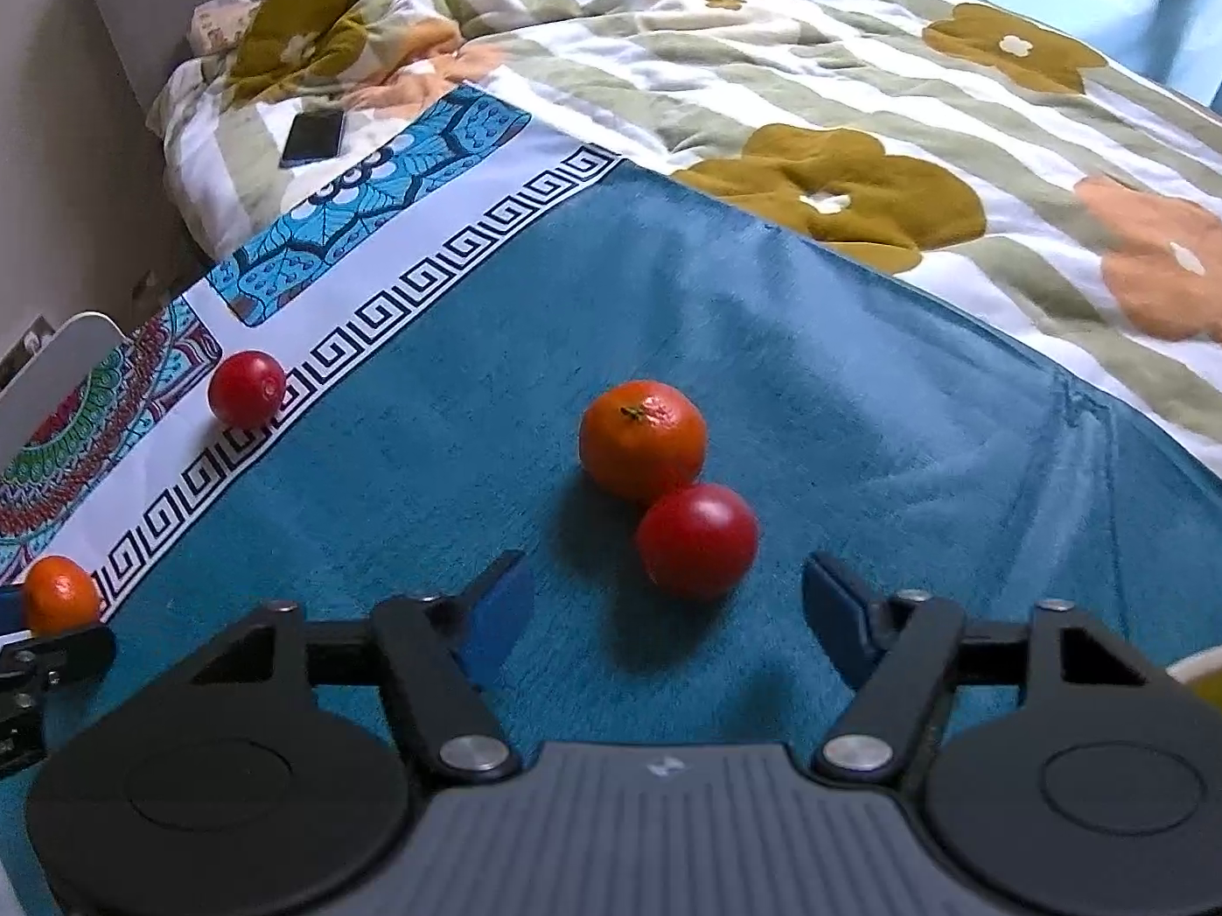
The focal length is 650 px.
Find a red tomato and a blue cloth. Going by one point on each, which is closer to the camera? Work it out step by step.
Red tomato: at (695, 541), depth ≈ 16.3 cm
Blue cloth: at (884, 434), depth ≈ 20.4 cm
Compare the depths: 16.3 < 20.4
Closer: red tomato
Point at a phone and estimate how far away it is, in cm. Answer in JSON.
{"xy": [316, 134], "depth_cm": 70.7}
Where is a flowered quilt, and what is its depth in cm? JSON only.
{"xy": [948, 142], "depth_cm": 61.0}
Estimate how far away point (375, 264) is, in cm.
26.4
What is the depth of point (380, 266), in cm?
26.3
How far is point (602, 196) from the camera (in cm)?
28.3
